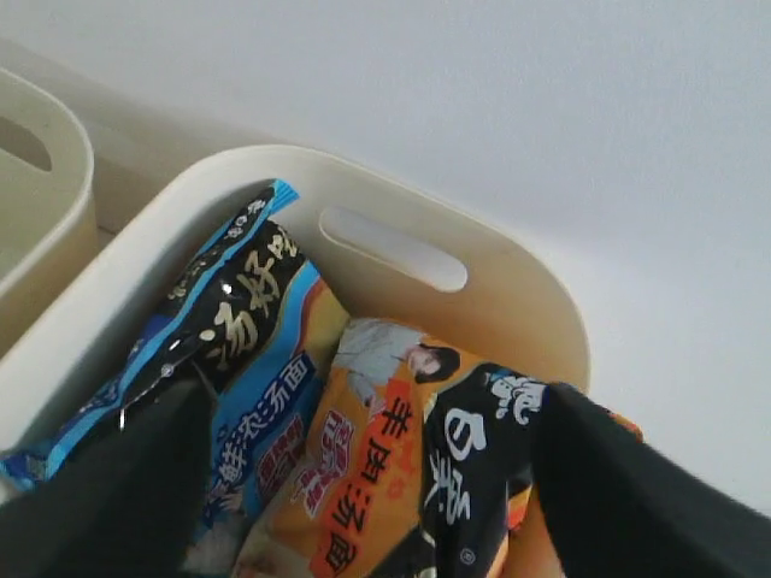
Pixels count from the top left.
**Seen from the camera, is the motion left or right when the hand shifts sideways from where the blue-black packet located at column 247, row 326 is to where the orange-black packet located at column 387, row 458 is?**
right

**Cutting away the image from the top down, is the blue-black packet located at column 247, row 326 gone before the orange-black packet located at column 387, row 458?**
yes

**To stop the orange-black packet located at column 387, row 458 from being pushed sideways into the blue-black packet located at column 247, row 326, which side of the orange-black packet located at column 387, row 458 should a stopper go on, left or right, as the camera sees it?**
left

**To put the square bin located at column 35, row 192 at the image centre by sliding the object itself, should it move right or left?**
right

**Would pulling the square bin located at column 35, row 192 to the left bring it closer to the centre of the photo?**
no

